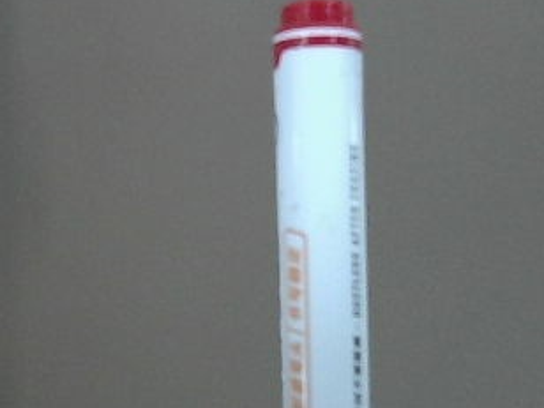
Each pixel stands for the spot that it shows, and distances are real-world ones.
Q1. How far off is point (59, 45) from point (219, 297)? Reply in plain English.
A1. My estimate is 105 millimeters.

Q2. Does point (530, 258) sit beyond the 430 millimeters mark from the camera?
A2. No.

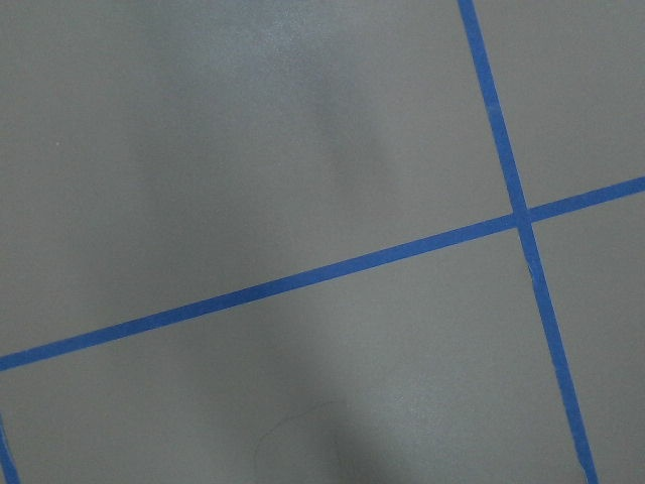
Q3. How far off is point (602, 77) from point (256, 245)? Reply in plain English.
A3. My estimate is 268 millimeters.

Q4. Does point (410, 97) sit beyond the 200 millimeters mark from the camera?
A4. Yes.

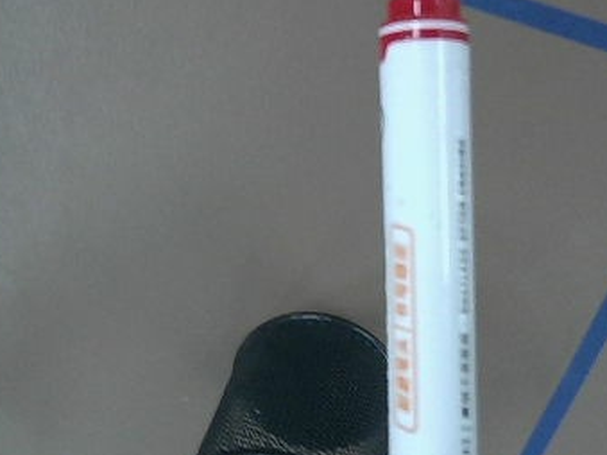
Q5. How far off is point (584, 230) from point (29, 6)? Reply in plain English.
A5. My estimate is 256 millimeters.

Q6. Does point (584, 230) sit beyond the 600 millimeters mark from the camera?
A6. No.

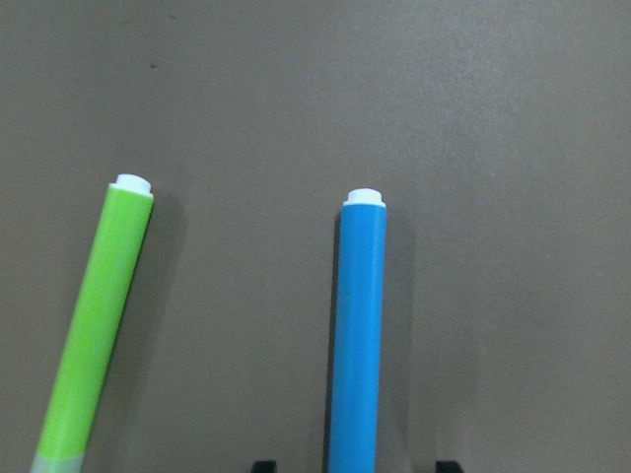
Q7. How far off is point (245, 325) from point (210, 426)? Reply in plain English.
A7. My estimate is 37 millimeters.

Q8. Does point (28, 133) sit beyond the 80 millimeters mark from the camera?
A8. Yes.

